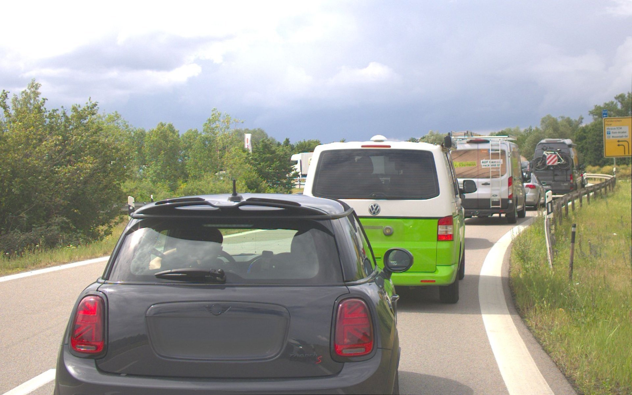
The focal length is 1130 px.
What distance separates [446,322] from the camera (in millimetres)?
11901

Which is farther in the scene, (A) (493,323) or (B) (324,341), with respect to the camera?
(A) (493,323)

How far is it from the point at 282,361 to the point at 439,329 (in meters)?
6.60

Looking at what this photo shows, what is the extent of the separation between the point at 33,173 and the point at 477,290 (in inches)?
697

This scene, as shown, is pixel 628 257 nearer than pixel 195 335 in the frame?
No

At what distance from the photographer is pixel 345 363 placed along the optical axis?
522 centimetres

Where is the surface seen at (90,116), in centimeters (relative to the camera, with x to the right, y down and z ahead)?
(-659, -226, 3332)

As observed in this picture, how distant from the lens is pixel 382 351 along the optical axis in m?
5.25

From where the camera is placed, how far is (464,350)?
1000 cm

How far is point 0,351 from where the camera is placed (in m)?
9.89

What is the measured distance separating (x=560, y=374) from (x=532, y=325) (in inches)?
116

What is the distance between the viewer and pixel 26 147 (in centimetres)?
2980

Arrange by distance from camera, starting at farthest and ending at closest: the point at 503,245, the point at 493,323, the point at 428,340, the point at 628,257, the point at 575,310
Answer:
the point at 503,245 > the point at 628,257 > the point at 575,310 > the point at 493,323 > the point at 428,340

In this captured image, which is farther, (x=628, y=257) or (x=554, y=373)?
(x=628, y=257)

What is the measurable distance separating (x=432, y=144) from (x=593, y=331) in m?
4.91

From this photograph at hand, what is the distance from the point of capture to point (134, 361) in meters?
5.26

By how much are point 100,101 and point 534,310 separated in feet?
75.4

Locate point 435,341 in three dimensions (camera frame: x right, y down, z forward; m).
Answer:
(1.13, 1.37, 10.51)

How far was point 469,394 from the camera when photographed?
799 cm

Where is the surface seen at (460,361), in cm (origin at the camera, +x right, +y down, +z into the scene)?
(122, 139, 934)

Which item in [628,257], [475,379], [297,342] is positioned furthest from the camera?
[628,257]

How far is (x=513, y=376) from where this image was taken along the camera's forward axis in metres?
8.68

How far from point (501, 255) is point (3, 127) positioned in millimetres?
13200
